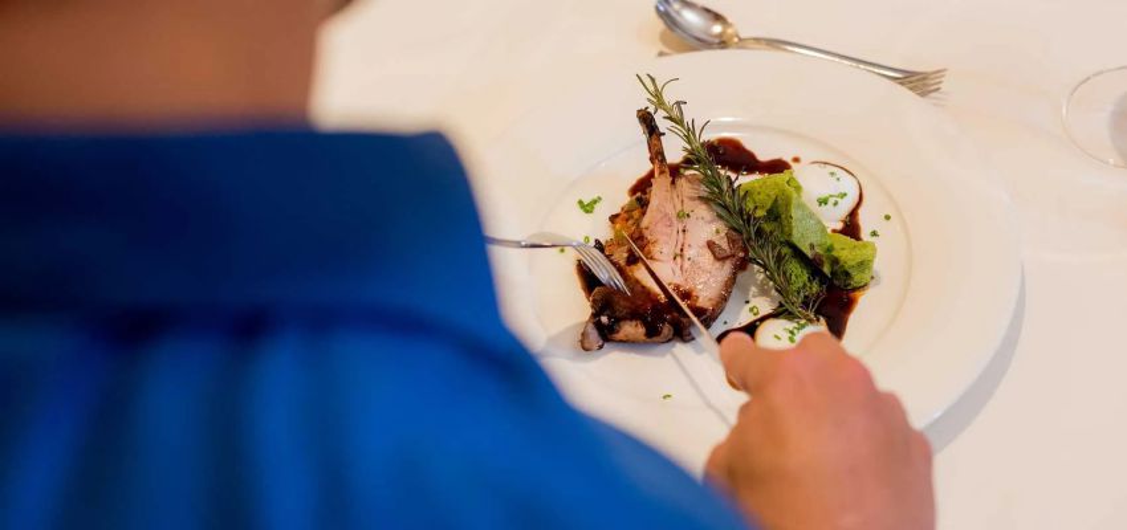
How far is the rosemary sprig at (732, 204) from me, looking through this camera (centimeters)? 66.3cm.
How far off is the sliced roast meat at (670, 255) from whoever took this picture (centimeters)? 67.1cm.
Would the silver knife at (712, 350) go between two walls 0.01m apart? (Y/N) N.
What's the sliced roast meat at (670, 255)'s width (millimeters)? 76mm.
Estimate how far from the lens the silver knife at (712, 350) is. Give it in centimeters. 62.3cm.
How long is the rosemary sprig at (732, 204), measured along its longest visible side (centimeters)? 16.9cm.
